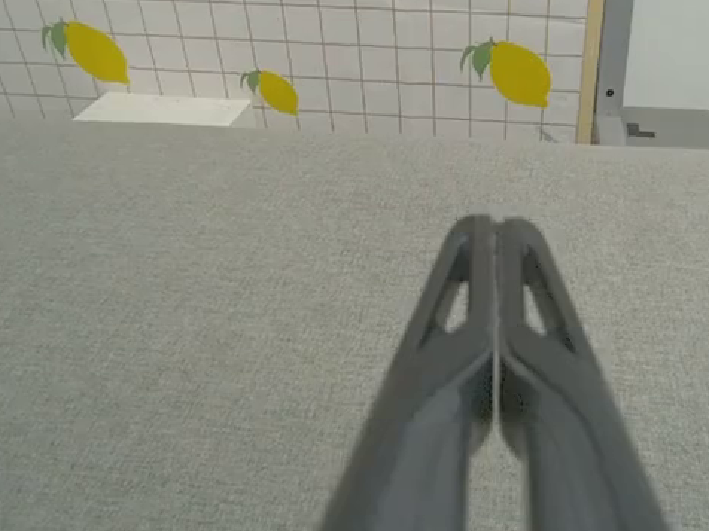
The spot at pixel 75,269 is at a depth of 376 millimetres.
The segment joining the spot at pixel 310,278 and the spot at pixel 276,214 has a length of 61 millimetres.
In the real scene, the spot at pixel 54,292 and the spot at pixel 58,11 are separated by 821 millimetres, point to point.
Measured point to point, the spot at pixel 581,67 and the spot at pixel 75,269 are 716 millimetres apart.
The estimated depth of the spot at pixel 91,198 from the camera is 431 millimetres.
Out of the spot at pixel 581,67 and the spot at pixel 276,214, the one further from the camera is the spot at pixel 581,67.
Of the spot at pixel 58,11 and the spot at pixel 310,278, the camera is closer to the spot at pixel 310,278.
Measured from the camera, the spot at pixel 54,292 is 364 millimetres away.
